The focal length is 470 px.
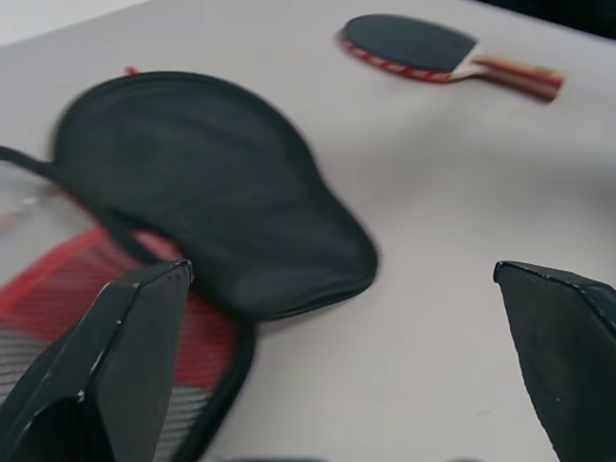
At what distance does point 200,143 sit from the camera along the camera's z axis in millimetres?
348

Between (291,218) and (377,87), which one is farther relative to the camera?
(377,87)

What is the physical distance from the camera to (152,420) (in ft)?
0.253

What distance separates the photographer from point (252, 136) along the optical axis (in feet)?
1.185

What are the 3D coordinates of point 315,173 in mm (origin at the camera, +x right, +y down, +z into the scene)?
(5, -41, 339)

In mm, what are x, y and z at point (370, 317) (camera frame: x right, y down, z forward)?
(35, 50, 265)

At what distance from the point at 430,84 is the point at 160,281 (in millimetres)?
456

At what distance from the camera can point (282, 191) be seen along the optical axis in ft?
1.055

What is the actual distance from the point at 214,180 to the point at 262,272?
0.292 feet

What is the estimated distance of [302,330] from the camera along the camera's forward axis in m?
0.254

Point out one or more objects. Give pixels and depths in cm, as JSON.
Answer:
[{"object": "paddle", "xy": [442, 51], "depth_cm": 52.2}]

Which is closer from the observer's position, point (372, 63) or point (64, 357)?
point (64, 357)

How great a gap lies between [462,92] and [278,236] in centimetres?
29.5

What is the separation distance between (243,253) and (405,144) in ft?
0.610

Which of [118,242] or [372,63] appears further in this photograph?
[372,63]

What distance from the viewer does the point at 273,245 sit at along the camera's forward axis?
284mm

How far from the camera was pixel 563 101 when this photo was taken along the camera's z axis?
0.487 metres

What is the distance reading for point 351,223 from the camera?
30.7 centimetres
